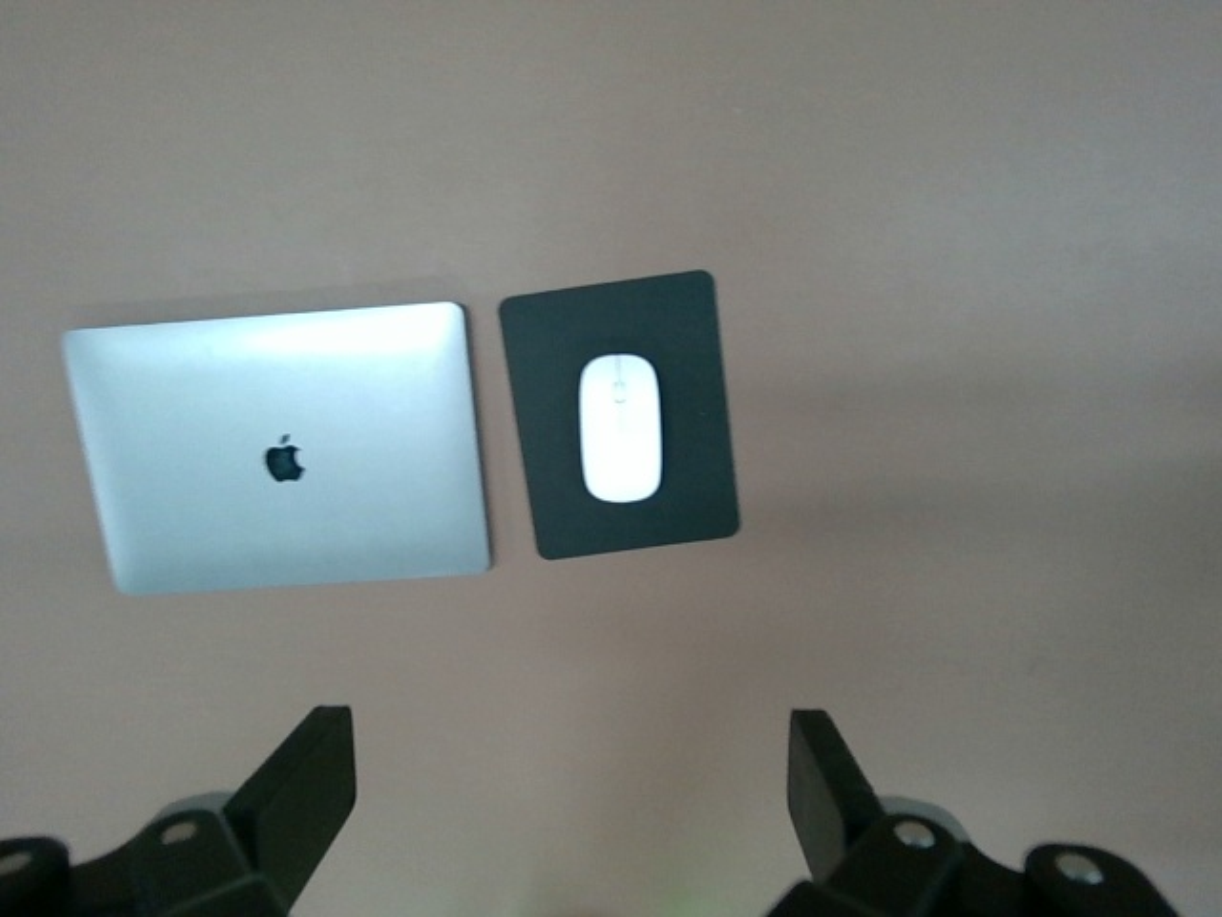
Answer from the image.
If a cursor that belongs on the white mouse sat on the silver laptop instead, which way would it be off, right or left? Format: JSON
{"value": "left"}

Which would take fewer copies to span the length of a table: the silver laptop or the white mouse? Format: JSON
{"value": "the silver laptop"}

Would turning the camera to the left make the silver laptop drift toward the edge of the frame? Format: JSON
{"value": "no"}

Held up at the same distance, which would hide a smaller area of the wall behind it, the white mouse or the silver laptop? Format: JSON
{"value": "the white mouse"}

